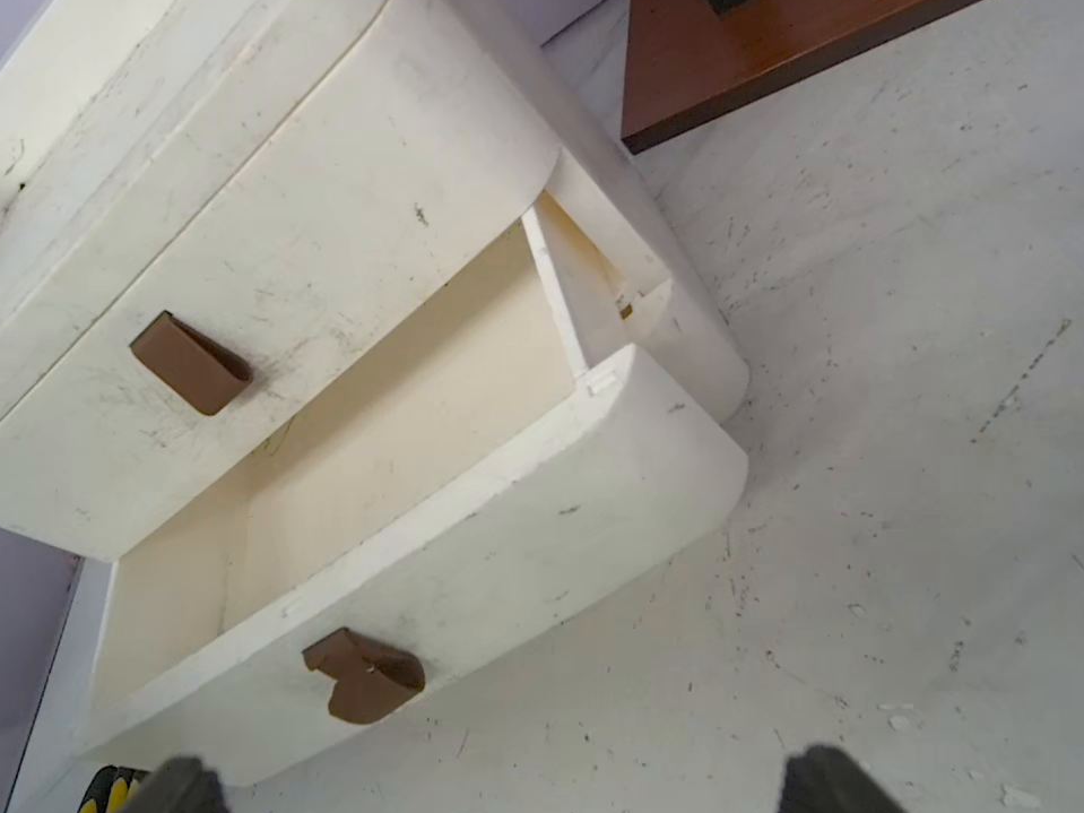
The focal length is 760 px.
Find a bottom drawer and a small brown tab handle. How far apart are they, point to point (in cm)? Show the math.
Bottom drawer: pixel (502, 466), depth ≈ 22.2 cm
Small brown tab handle: pixel (374, 673), depth ≈ 25.0 cm
Difference in the image plane ≈ 7.9 cm
Depth difference = 25.0 − 22.2 = 2.8 cm
Distance = √(difference in the image plane² + depth difference²) = √(7.9² + 2.8²) = 8.4 cm
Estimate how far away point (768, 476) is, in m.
0.325
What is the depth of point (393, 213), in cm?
24.6
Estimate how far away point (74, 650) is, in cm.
67.4
